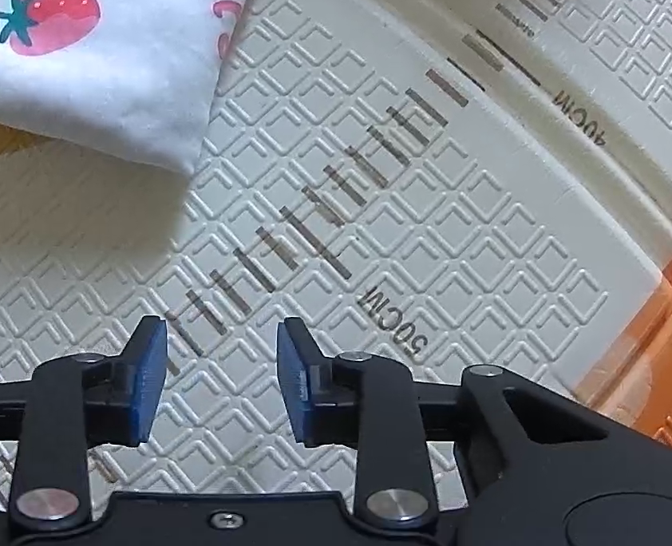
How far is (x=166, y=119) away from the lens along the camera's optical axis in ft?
0.61

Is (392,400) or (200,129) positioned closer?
(392,400)

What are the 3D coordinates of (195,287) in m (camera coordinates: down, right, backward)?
(0.006, -0.049, -0.206)

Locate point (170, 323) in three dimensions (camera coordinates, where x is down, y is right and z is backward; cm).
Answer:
(1.9, -5.8, -20.4)

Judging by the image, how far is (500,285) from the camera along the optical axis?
0.21 meters

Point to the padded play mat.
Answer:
(469, 195)

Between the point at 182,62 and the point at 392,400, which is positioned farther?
the point at 182,62

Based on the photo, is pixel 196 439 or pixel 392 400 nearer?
pixel 392 400

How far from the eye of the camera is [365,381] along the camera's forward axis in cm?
9.3

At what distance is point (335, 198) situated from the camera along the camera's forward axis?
0.692ft

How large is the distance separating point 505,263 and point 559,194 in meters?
0.04

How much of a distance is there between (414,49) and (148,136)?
0.11 m

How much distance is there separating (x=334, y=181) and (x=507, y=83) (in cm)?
8.0

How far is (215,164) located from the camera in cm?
21.2

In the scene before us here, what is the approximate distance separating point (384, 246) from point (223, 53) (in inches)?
3.50

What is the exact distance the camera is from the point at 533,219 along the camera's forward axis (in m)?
0.21

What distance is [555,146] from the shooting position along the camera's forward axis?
0.708ft

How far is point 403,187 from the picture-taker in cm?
21.2
